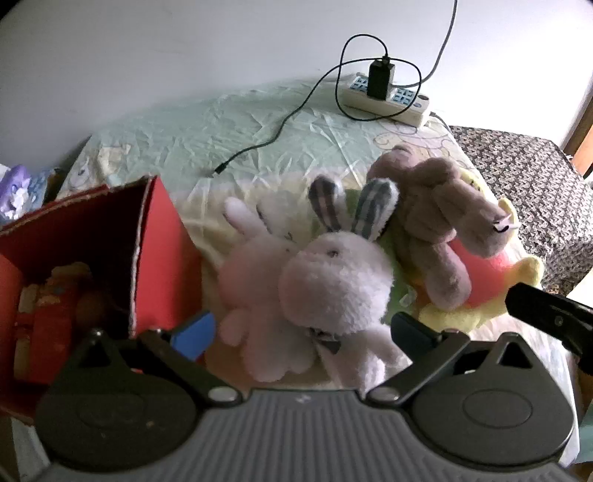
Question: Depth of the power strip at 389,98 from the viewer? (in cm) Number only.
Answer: 42.7

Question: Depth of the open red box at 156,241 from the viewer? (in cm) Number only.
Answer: 17.4

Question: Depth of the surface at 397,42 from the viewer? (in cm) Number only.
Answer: 45.5

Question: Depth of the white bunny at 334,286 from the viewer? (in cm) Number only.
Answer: 16.1

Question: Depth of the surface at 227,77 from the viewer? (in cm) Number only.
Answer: 47.6

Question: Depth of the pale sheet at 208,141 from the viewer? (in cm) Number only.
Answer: 41.1

